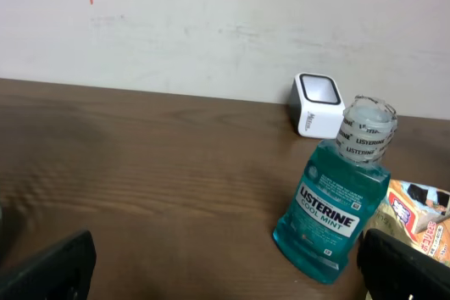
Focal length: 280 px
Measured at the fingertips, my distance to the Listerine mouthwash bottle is 156 millimeters.
